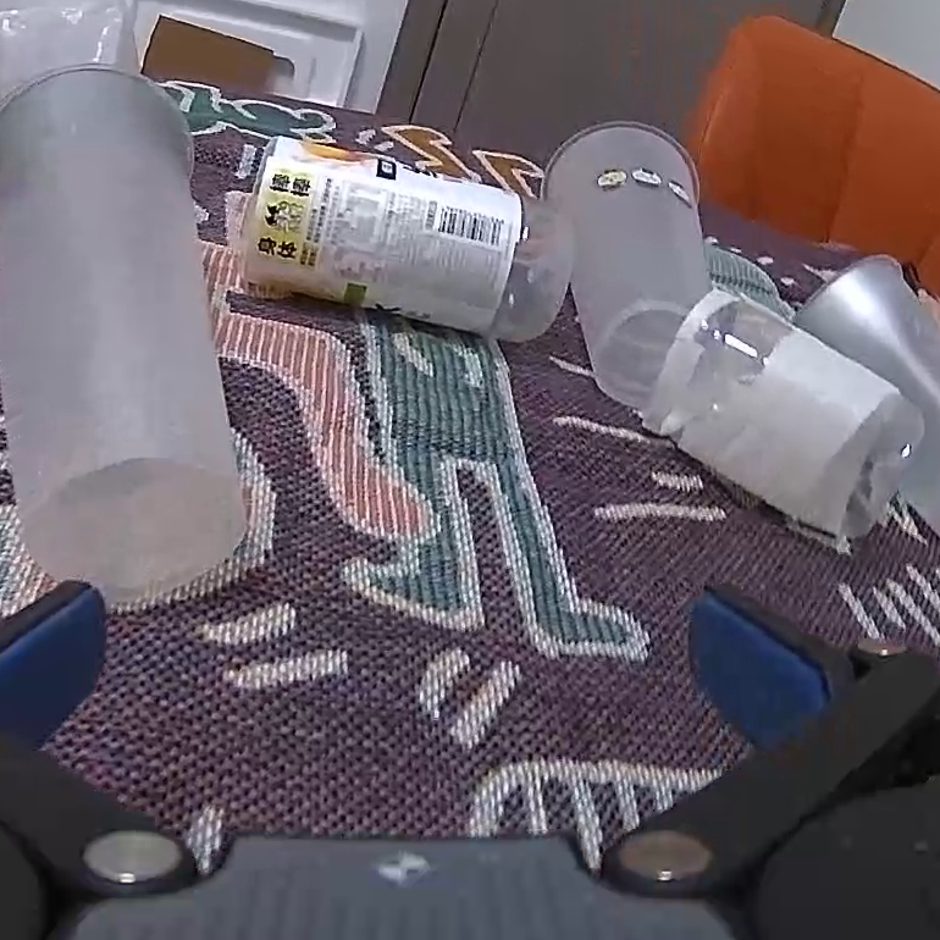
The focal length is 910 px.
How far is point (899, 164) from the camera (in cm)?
89.4
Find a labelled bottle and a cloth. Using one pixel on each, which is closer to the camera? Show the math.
Labelled bottle: pixel (337, 222), depth ≈ 34.0 cm
Cloth: pixel (440, 636), depth ≈ 24.7 cm
Comparison: 24.7 < 34.0
Answer: cloth
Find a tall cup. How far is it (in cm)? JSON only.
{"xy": [114, 404], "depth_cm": 20.7}
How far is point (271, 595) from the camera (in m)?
0.24
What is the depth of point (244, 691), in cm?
21.1
